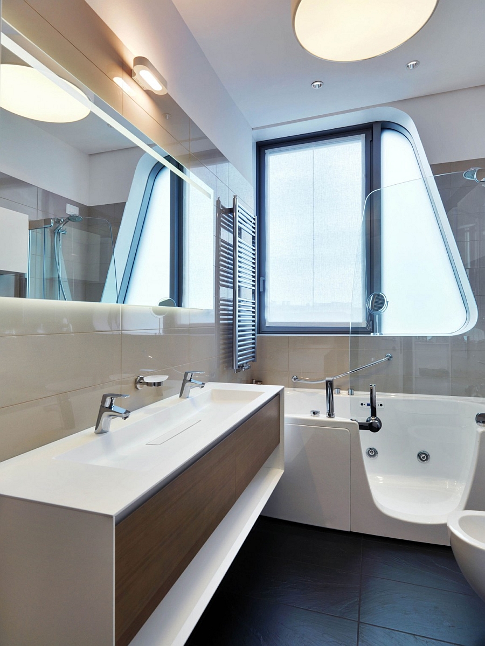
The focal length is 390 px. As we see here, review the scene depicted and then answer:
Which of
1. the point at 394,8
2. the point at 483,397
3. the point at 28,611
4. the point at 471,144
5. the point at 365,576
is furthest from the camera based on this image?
the point at 471,144

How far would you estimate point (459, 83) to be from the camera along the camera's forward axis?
103 inches

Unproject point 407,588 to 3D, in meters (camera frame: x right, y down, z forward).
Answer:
(0.70, 1.13, 1.65)

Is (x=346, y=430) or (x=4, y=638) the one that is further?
(x=346, y=430)

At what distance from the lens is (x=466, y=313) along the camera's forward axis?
2.05 metres

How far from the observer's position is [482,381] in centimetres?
205

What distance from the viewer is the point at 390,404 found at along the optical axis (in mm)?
2205

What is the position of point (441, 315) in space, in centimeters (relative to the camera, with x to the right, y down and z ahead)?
(107, -4, 209)

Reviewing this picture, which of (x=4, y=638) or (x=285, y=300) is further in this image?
(x=285, y=300)

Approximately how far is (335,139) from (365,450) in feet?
8.05

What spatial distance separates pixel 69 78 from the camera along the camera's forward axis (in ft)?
3.98

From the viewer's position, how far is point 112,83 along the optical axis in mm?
1463

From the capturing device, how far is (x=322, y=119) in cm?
301

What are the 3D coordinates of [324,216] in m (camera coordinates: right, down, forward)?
(0.67, -0.87, 3.20)

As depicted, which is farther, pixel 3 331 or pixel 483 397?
pixel 483 397

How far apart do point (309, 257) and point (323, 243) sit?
16cm

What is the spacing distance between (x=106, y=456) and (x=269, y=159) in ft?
9.76

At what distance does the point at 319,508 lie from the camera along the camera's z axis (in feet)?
7.03

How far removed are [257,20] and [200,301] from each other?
152 centimetres

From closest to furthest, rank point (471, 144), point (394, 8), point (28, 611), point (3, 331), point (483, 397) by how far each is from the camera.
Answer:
1. point (28, 611)
2. point (3, 331)
3. point (394, 8)
4. point (483, 397)
5. point (471, 144)

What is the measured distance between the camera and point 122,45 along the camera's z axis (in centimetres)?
152

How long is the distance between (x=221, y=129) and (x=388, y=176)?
1.40 meters

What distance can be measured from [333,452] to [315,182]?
2.19m
